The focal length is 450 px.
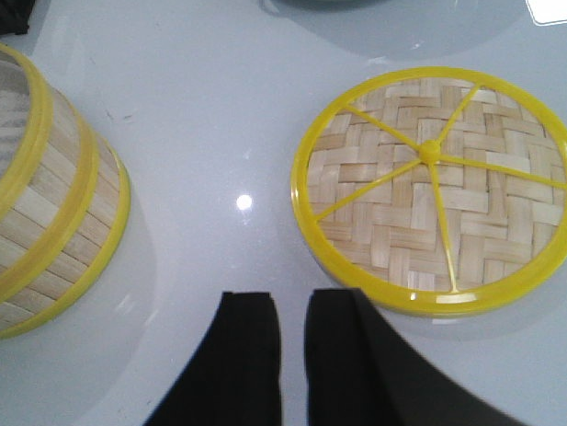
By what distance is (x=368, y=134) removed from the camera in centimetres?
37.0

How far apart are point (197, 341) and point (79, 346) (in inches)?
3.89

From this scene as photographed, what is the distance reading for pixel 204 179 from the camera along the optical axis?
0.421m

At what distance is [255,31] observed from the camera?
1.631 feet

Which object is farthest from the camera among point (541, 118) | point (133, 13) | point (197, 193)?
point (133, 13)

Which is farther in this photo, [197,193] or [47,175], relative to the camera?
[197,193]

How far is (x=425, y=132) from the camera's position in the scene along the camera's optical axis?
354mm

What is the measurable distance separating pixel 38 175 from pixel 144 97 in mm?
196

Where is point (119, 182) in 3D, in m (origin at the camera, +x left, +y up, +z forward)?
(0.148, 0.028, 0.412)

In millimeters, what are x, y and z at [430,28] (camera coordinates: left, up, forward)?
(-147, 184, 452)

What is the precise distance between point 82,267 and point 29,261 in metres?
0.048

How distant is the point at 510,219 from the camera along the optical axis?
1.045 ft

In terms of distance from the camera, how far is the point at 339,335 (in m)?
0.097

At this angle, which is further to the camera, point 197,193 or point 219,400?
point 197,193

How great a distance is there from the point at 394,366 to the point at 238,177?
0.344m

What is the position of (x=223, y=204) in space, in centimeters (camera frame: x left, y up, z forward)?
(5.3, 0.7, 40.4)

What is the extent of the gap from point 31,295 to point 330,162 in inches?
10.00

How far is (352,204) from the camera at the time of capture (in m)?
0.347

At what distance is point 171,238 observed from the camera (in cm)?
39.9

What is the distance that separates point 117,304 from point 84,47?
0.331 meters

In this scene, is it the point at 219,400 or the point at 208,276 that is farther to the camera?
the point at 208,276

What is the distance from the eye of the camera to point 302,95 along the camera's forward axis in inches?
17.48

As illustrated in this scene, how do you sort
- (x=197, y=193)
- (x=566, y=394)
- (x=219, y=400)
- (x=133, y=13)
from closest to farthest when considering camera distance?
(x=219, y=400)
(x=566, y=394)
(x=197, y=193)
(x=133, y=13)
